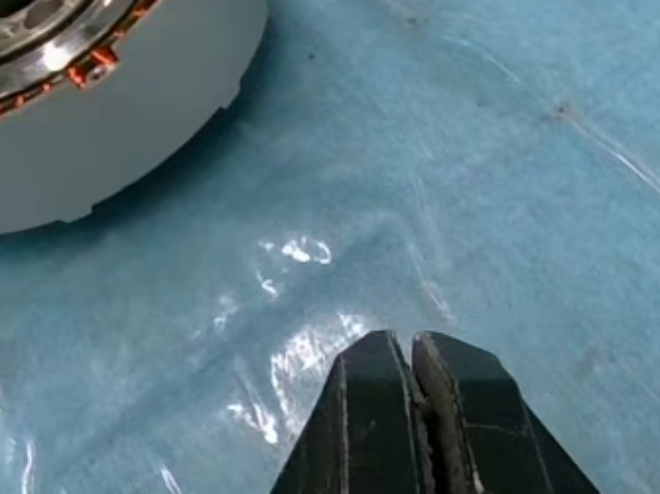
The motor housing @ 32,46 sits 14 centimetres from the camera.
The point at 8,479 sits 13 centimetres from the camera.
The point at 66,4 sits 14 centimetres from the camera.
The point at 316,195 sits 14 centimetres from the camera.
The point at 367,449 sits 7 centimetres from the camera.
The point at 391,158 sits 14 centimetres from the camera.
